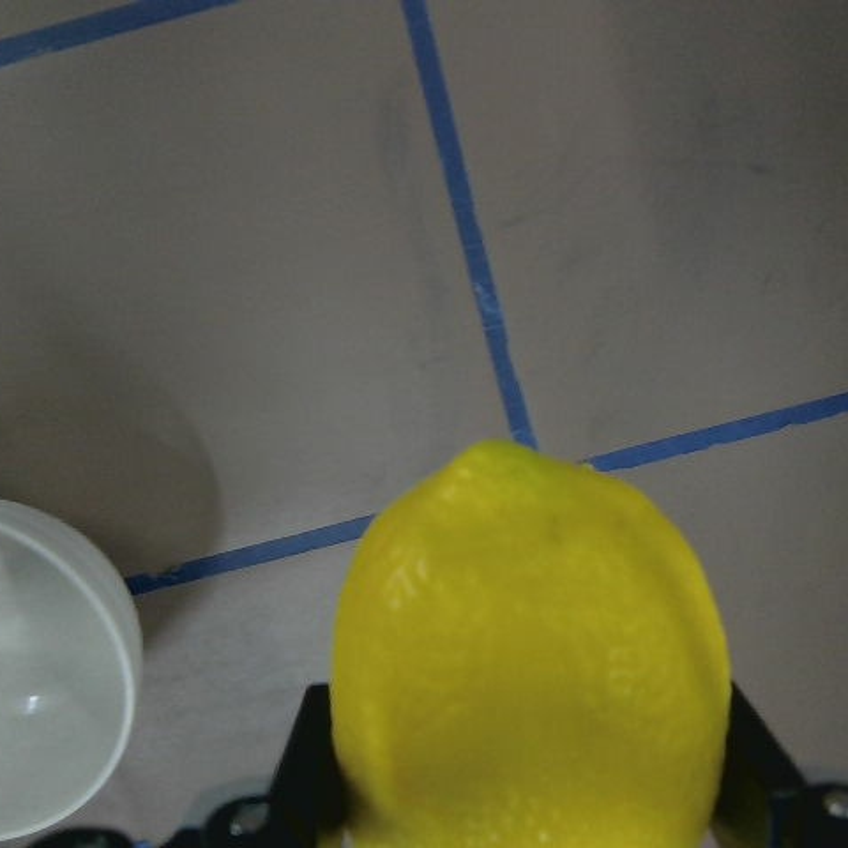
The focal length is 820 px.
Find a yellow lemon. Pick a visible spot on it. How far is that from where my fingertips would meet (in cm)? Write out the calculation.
Where the fingertips would meet: pixel (518, 719), depth ≈ 16.0 cm
Yellow lemon: pixel (530, 661), depth ≈ 12.9 cm
Forward = object depth − fingertip depth = 12.9 − 16.0 = -3.1 cm
Right of the fingertips ≈ 0.0 cm
Down from the fingertips ≈ -2.0 cm
Total distance = √(forward² + right² + down²) = √((-3.1)² + 0.0² + (-2.0)²) = 3.7 cm
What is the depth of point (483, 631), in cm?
13.0
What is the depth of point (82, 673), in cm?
40.0
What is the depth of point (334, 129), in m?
0.347
